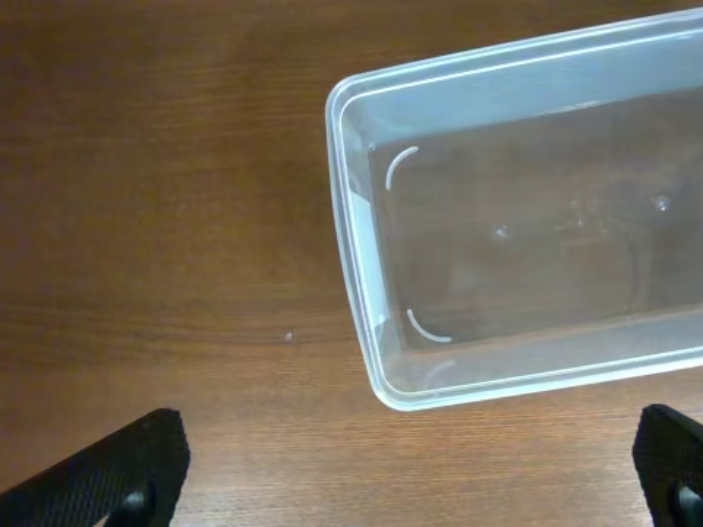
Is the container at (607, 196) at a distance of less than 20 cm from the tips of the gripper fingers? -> No
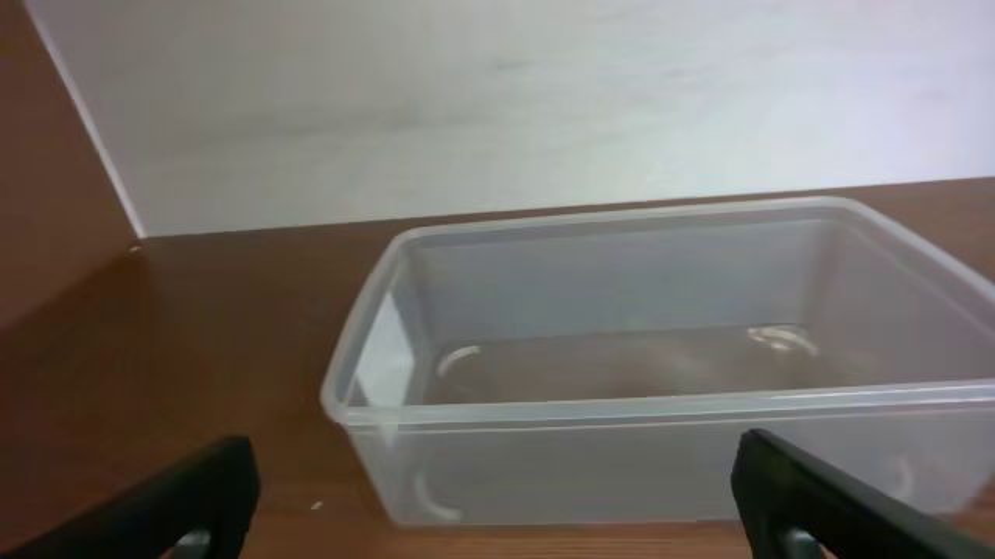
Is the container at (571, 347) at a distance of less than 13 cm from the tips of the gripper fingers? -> No
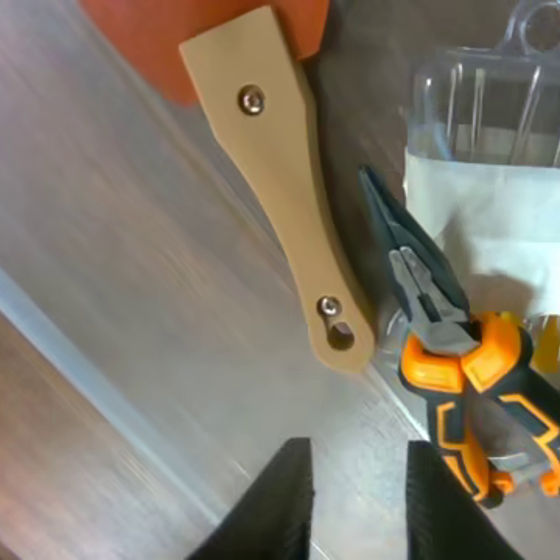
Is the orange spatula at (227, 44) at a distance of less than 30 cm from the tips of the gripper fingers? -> Yes
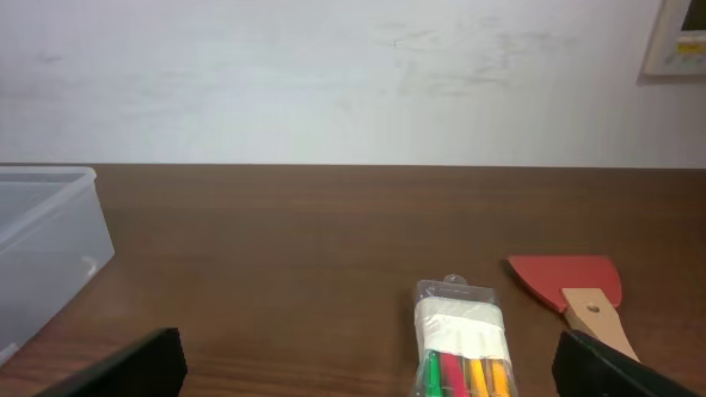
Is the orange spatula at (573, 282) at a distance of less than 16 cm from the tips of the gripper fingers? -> No
